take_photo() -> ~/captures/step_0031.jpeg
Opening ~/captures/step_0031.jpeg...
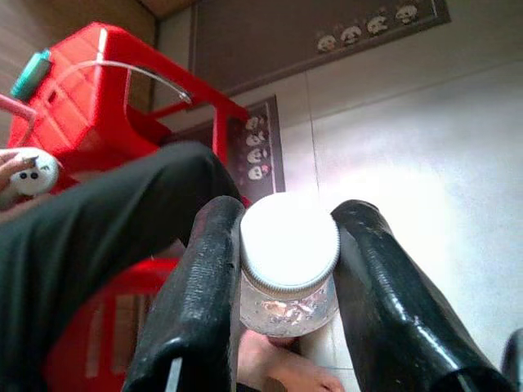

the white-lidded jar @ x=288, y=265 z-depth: 8 cm
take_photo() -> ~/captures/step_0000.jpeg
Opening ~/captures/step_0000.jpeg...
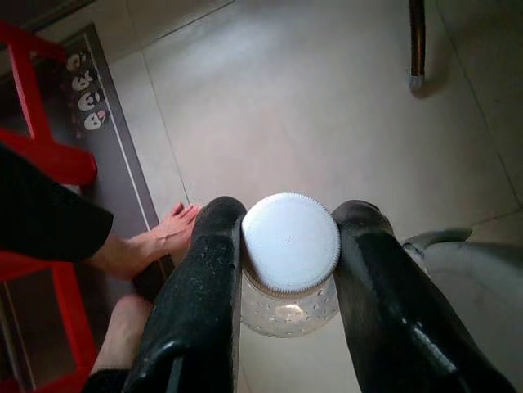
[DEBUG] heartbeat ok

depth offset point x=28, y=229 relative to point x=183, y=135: -31 cm
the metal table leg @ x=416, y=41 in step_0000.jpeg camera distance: 54 cm
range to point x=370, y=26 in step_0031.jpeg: 88 cm
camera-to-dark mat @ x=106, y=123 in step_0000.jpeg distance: 78 cm
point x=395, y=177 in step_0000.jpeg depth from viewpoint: 61 cm
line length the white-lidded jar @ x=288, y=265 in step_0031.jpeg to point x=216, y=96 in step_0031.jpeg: 86 cm
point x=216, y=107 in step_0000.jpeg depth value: 70 cm
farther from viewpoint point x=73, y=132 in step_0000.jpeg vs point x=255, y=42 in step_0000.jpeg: point x=73, y=132 in step_0000.jpeg
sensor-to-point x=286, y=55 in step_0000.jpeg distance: 67 cm
